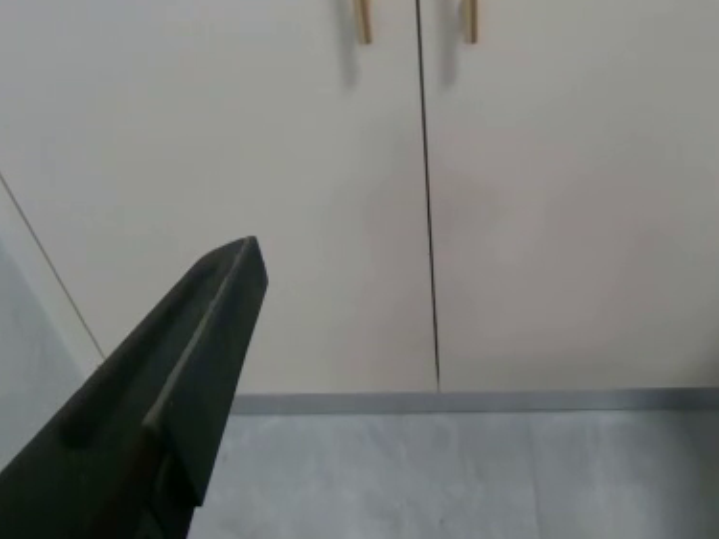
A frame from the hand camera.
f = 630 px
**Question:** What distance separates the spot at pixel (29, 265) from the camera?
(A) 67.3 cm
(B) 33.7 cm
(C) 134.4 cm
**Answer:** A

**Question:** Measure how far the spot at pixel (700, 376) and the spot at pixel (29, 265) are from each other.
(A) 34.8 cm
(B) 75.7 cm
**Answer:** B

**Question:** Depth of the spot at pixel (555, 411) from the viewer?
(A) 124.8 cm
(B) 83.2 cm
**Answer:** B

**Question:** Give the depth of the spot at pixel (478, 56) relative to the camera.
(A) 48.8 cm
(B) 88.8 cm
**Answer:** A

